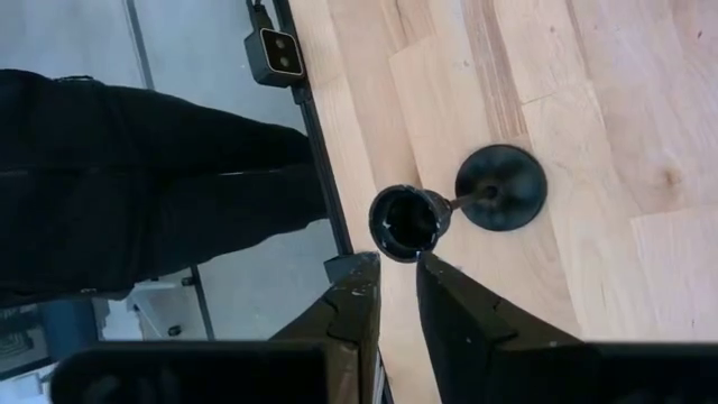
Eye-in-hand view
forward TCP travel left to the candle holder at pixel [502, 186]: 0.17 meters
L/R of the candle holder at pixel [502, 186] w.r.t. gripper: right
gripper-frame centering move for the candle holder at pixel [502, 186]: right by 0.10 meters, down by 0.03 meters
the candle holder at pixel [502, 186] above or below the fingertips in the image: above
